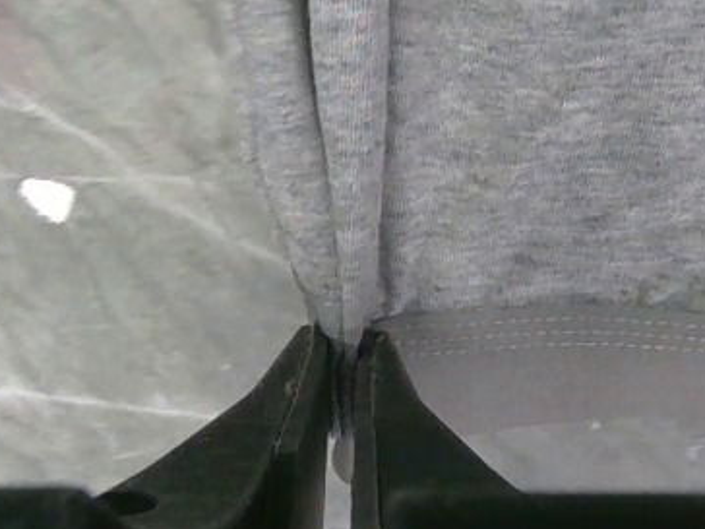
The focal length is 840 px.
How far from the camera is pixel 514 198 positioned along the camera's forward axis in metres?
0.151

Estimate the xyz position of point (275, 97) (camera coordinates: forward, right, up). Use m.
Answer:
(0.140, -0.013, 0.028)

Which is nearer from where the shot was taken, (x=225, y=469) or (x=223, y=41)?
(x=225, y=469)

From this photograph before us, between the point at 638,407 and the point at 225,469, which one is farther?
the point at 638,407

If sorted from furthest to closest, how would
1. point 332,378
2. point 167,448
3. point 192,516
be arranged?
1. point 167,448
2. point 332,378
3. point 192,516

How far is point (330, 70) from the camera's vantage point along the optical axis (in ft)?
0.439

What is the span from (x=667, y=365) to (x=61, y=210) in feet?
0.399

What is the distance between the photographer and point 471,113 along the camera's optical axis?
0.471ft

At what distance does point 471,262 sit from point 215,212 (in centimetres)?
4.9

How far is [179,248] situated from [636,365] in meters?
0.093

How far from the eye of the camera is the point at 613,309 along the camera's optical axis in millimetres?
163

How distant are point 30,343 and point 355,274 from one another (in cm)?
7.1

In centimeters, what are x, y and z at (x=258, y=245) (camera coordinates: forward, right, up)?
(15.9, -1.8, 0.4)

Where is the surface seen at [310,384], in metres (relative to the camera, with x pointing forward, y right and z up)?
(0.115, -0.006, -0.016)

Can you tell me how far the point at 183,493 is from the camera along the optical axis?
7.8cm

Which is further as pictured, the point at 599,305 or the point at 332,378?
the point at 599,305

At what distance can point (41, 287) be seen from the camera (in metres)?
0.168

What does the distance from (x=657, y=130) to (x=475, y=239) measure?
3.7cm

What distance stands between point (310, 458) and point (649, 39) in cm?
9.1

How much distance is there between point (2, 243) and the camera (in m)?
0.164

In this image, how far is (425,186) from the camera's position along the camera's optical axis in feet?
0.495

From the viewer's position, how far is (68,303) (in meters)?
0.170

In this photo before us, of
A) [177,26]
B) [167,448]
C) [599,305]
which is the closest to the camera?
[177,26]
